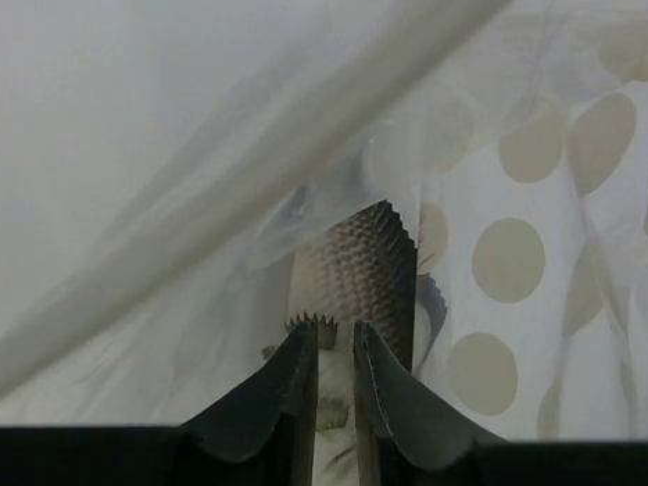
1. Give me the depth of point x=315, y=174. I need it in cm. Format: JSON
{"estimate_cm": 23.5}
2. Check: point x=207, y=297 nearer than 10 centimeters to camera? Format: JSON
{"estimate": false}
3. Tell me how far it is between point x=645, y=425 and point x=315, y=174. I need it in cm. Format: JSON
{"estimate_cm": 18.2}
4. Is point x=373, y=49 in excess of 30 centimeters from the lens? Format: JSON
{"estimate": false}
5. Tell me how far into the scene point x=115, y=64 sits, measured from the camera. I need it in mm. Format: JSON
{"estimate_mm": 231}
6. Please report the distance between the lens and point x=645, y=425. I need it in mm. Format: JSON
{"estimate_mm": 232}
